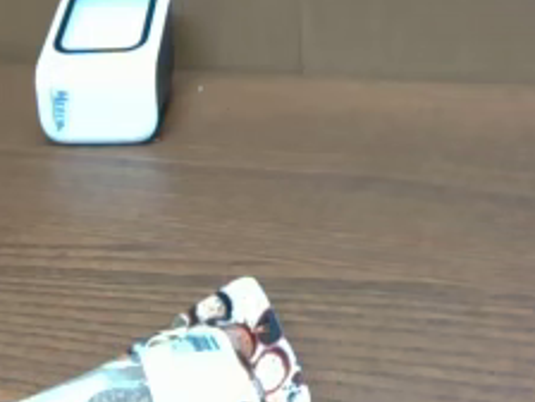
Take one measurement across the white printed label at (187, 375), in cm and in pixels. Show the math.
Physical size: about 3.7 cm
Edges: (148, 387), (237, 360)
Apparent size = sqrt((237 - 148)^2 + (387 - 360)^2) = 93 px
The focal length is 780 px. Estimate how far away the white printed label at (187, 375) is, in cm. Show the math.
Depth = focal length * physical size / apparent size = 780 * 3.7 / 93 = 31.0 cm
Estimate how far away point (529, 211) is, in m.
0.437
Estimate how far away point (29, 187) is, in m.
0.521
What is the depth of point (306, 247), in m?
0.429
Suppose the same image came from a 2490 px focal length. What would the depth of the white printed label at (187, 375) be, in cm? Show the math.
Depth = focal length * physical size / apparent size = 2490 * 3.7 / 93 = 99.1 cm
